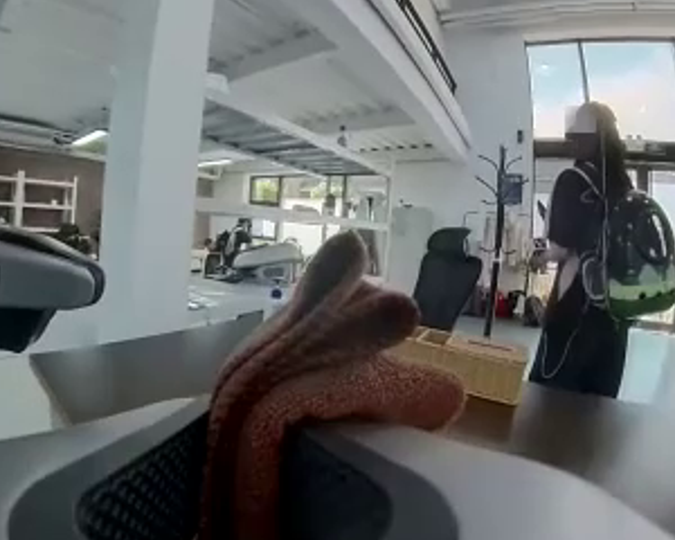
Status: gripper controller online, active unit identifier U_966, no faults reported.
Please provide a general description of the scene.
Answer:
The photo shows a bright indoor space with white columns, an upper level and large windows. A brown fabric item is draped in the foreground in front of a dark table, with a black chair and a coat rack beyond it. A person in dark clothing stands on the right.
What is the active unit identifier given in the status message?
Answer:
U_966
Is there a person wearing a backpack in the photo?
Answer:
Yes, there is.
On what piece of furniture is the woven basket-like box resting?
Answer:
The woven box is resting on a dark tabletop.
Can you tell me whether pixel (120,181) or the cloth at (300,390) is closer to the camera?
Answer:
the cloth at (300,390)
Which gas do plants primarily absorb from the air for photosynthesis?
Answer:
Plants primarily absorb carbon dioxide for photosynthesis.
